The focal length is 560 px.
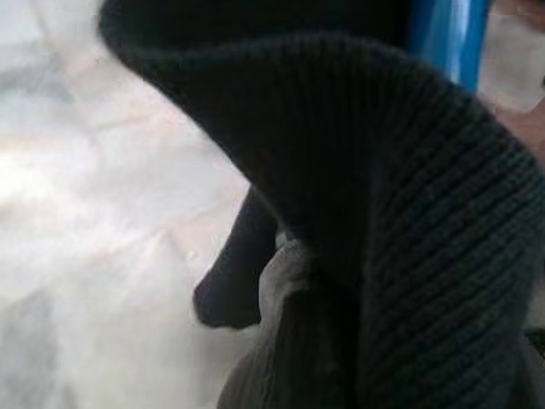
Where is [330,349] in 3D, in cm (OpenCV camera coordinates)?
(0.7, 1.6, 6.2)

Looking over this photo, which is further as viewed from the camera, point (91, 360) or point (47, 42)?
point (47, 42)

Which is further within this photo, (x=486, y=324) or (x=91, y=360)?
(x=91, y=360)

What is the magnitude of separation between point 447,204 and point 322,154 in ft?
0.050

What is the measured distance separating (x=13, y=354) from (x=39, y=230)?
174mm

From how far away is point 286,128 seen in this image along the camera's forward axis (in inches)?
2.39

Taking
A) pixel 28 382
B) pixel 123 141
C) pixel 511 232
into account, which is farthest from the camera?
pixel 123 141

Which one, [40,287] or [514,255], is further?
[40,287]

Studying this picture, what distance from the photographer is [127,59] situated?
0.063m

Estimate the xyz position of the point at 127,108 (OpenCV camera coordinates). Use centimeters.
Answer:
(-23.0, -15.3, 91.6)

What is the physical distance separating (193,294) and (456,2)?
0.756m

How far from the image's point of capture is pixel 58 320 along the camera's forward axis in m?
0.771

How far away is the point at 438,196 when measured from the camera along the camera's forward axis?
5.4cm

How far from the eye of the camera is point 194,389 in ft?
2.463

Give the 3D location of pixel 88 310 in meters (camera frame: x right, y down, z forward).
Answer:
(-0.249, 0.146, 0.781)

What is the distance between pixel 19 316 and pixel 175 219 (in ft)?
0.797

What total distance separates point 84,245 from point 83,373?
0.179 metres

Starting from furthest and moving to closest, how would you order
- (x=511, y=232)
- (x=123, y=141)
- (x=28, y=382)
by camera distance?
(x=123, y=141) → (x=28, y=382) → (x=511, y=232)

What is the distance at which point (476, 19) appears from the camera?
0.263ft

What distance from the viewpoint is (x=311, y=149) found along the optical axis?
6.1 cm

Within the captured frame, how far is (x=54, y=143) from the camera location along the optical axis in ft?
2.884

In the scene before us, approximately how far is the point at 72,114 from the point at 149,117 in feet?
0.380

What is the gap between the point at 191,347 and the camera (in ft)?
2.550
